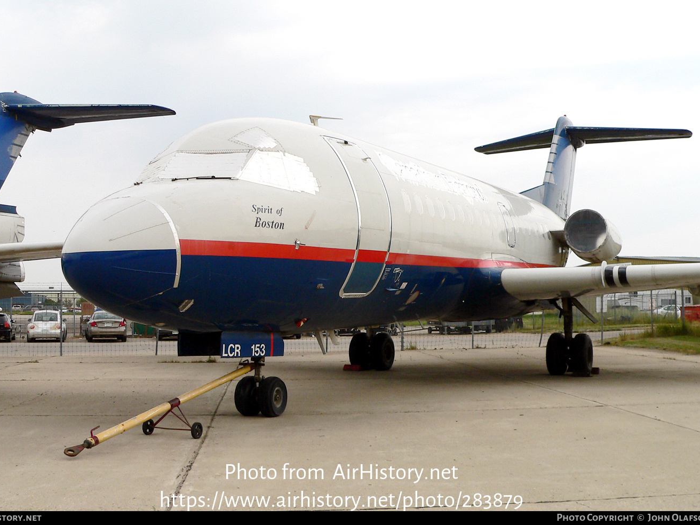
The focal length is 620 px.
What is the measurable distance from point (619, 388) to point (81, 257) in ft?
27.2

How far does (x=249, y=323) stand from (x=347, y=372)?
21.8 feet

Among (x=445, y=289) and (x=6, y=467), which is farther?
(x=445, y=289)

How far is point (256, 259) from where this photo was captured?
6.19m

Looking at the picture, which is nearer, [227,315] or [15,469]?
[15,469]

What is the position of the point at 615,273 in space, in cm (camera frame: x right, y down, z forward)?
(425, 18, 995)

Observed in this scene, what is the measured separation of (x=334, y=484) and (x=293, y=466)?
649 mm

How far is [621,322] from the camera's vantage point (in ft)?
112

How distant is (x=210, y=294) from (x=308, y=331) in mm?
1909

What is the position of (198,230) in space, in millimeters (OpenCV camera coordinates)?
(-1442, -301, 5856)

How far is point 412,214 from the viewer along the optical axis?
855 cm

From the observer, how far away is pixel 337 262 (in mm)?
7030

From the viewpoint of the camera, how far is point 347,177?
24.8 ft

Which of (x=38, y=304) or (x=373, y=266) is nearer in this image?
(x=373, y=266)

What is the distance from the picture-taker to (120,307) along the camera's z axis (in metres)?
5.85

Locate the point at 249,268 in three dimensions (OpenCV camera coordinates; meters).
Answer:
(-1.00, 0.06, 6.16)

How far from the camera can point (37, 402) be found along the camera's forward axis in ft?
28.2

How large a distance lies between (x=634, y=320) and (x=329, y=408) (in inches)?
1166

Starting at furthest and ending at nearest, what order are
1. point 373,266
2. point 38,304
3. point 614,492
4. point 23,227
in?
point 38,304 > point 23,227 > point 373,266 > point 614,492

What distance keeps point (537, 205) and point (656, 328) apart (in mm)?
10239

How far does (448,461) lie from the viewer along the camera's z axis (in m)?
5.24

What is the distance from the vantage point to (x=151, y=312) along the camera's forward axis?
19.6 feet

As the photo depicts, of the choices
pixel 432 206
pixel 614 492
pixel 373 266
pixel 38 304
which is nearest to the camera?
pixel 614 492
